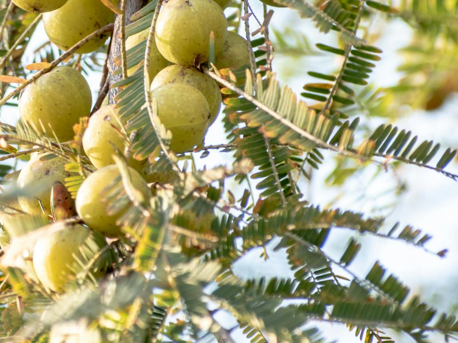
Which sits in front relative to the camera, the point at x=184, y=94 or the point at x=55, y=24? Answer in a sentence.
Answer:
Of the two, the point at x=184, y=94 and the point at x=55, y=24, the one nearest the camera is the point at x=184, y=94.
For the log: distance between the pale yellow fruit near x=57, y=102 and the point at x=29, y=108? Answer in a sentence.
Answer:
The distance of the pale yellow fruit near x=57, y=102 from the point at x=29, y=108 is about 1.1cm.
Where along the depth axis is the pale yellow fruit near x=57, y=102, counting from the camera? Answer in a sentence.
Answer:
Measured from the camera, the pale yellow fruit near x=57, y=102 is 47.6cm away.
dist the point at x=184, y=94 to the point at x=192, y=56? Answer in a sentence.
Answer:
The Euclidean distance from the point at x=184, y=94 to the point at x=192, y=56 measures 2.5cm.
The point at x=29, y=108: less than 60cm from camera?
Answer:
Yes
